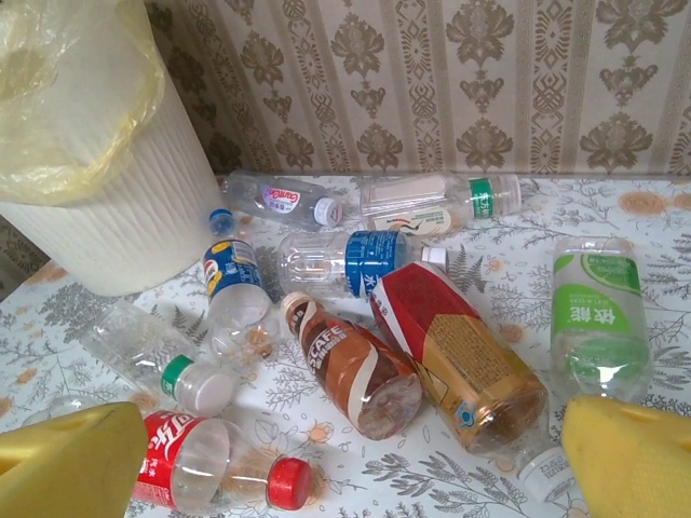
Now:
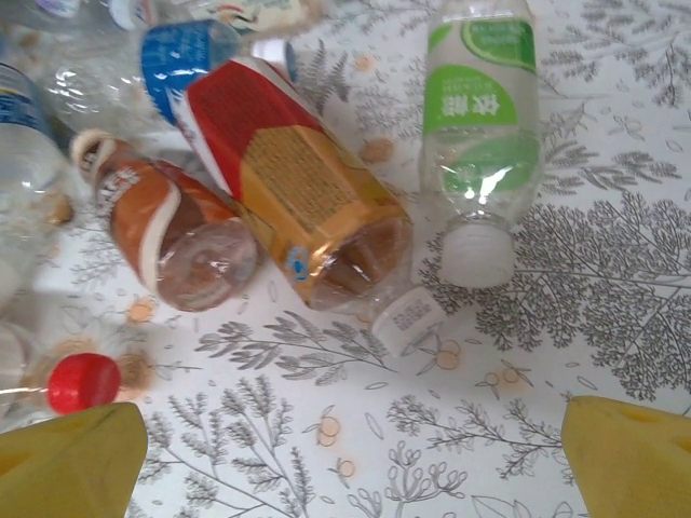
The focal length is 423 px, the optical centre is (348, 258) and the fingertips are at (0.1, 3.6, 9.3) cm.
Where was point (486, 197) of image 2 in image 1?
[607, 383]
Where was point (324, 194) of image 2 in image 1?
[488, 366]
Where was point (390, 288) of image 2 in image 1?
[534, 444]
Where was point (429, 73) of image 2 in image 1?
[556, 286]
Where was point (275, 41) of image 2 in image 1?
[439, 249]
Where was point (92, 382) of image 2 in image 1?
[300, 482]
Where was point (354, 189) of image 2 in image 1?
[509, 365]
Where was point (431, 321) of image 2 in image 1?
[569, 474]
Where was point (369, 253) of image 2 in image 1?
[519, 414]
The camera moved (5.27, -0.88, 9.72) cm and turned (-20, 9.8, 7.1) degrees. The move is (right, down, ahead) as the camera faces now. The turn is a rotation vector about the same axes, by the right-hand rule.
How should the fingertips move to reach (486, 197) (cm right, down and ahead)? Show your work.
In image 1: (607, 383)
Lens distortion: small, but the parallax is too slight for a reliable depth
Depth by eye ≈ 19.3 cm
Right of the camera = (x − centre x) × depth ÷ focal length = (486 − 348) × 19.3 ÷ 423 = 6.3 cm
Down from the camera = (y − centre y) × depth ÷ focal length = (197 − 258) × 19.3 ÷ 423 = -2.8 cm
From the fingertips = (right, down, depth) − fingertips = (6.3, -2.8, 19.3) − (0.1, 3.6, 9.3) = (6.2, -6.4, 10.0) cm
Between the fingers? no
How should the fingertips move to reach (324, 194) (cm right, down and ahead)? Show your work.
In image 1: (488, 366)
Lens distortion: small
Corrected for the turn = (488, 366) rotated by (20, -9.8, -7.1) degrees = (411, 202)
Disparity in x = 411 − 324 = 87 px
Pixels from centre = 411 − 348 = 63 px
Depth = (focal length × move right − pixels from centre × move ahead) ÷ disparity = (423 × 5.27 − 63 × 9.72) ÷ 87 = (2229.21 − 612.36) ÷ 87 = 1616.85 ÷ 87 = 18.6 cm
Right of the camera = (x − centre x) × depth ÷ focal length = (324 − 348) × 18.6 ÷ 423 = -1.1 cm
Down from the camera = (y − centre y) × depth ÷ focal length = (194 − 258) × 18.6 ÷ 423 = -2.8 cm
From the fingertips = (right, down, depth) − fingertips = (-1.1, -2.8, 18.6) − (0.1, 3.6, 9.3) = (-1.2, -6.4, 9.3) cm
Between the fingers? no
